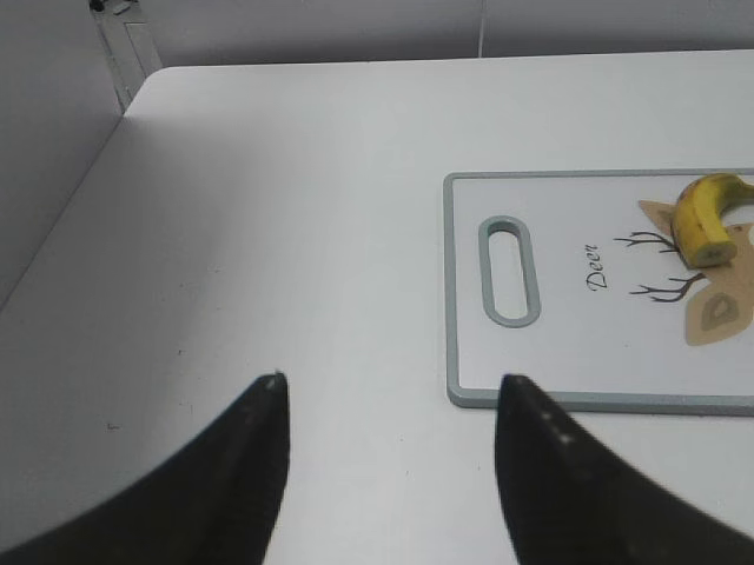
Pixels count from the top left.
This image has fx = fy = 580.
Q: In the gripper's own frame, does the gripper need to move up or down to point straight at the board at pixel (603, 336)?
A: down
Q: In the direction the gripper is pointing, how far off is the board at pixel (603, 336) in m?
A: 0.258
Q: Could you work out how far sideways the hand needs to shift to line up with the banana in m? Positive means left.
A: -0.227
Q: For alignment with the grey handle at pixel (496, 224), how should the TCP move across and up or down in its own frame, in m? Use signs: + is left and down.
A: [-0.093, 0.065]
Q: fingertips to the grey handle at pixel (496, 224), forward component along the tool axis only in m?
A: 0.360
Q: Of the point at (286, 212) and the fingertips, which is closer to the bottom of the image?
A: the fingertips
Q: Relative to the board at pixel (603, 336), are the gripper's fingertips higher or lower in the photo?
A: lower
